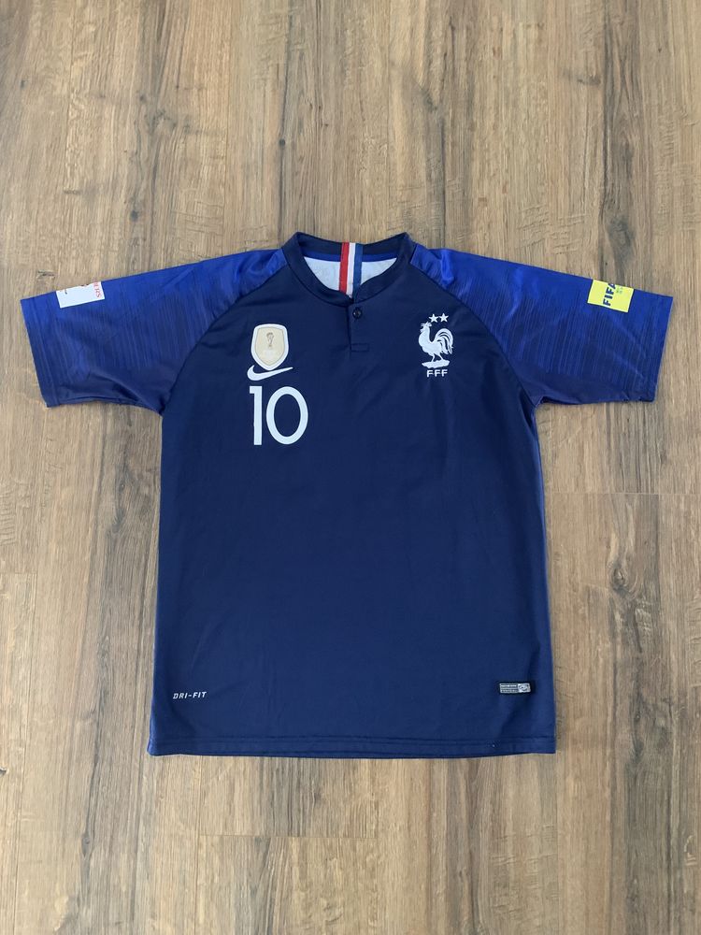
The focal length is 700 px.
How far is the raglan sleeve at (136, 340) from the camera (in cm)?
96.9
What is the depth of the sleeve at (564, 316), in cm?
97.9
